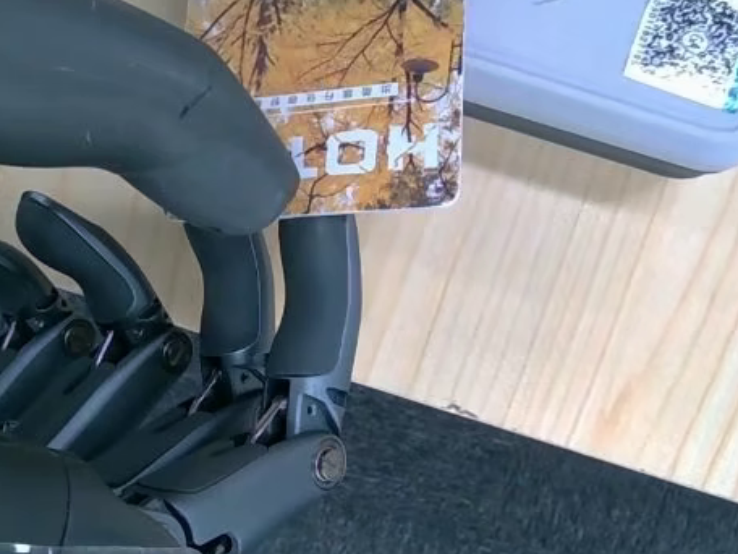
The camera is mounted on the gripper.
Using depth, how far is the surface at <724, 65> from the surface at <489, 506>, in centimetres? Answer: 79.3 cm
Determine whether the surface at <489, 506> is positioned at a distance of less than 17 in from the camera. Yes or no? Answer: No
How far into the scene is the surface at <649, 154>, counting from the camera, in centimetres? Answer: 18.2 cm
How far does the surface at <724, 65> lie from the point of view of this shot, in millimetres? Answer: 178 mm
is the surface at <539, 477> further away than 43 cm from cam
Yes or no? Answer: Yes
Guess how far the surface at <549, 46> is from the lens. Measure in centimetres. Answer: 16.9 cm
